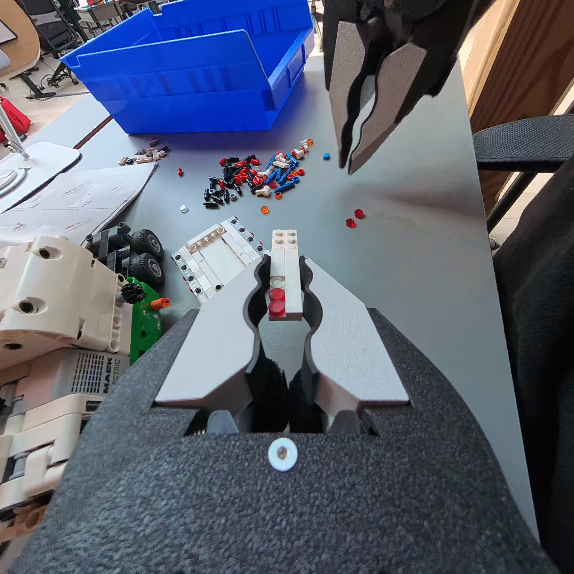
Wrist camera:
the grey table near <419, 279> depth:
0.181 m
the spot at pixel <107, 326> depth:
0.133 m
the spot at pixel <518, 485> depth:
0.116 m
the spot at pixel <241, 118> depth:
0.327 m
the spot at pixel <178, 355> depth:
0.076 m
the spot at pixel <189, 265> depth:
0.220 m
